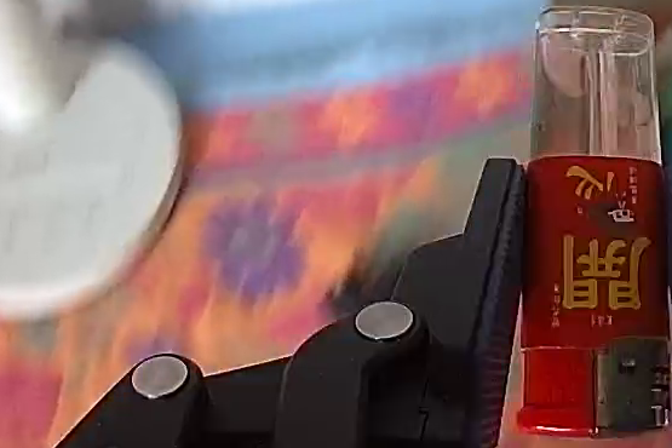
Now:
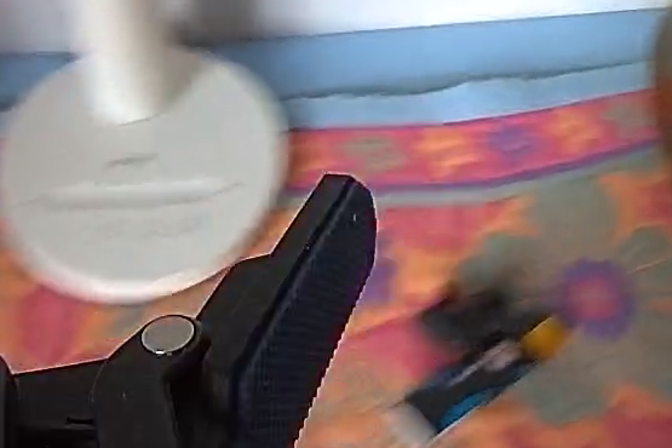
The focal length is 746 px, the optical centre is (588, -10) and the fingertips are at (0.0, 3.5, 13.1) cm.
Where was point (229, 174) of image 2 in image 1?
[124, 169]
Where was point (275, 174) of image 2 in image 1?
[173, 165]
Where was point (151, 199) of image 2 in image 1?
[50, 203]
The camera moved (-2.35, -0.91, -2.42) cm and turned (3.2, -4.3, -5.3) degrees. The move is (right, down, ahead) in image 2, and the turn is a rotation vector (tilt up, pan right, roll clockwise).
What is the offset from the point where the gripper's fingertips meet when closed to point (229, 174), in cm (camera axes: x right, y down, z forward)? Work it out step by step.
Same point in image 1: (124, 169)
Lens distortion: too large to triangulate
Estimated depth ≈ 31.9 cm
Right of the camera ≈ -17.2 cm
Down from the camera ≈ 8.8 cm
Offset = (right, down, depth) - fingertips = (-17.2, 8.8, 31.9) - (0.0, 3.5, 13.1) = (-17.2, 5.3, 18.8) cm
Between the fingers? no
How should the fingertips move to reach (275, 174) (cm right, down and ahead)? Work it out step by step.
Same point in image 1: (173, 165)
Lens distortion: too large to triangulate
Estimated depth ≈ 32.8 cm
Right of the camera ≈ -15.0 cm
Down from the camera ≈ 8.9 cm
Offset = (right, down, depth) - fingertips = (-15.0, 8.9, 32.8) - (0.0, 3.5, 13.1) = (-15.0, 5.4, 19.7) cm
Between the fingers? no
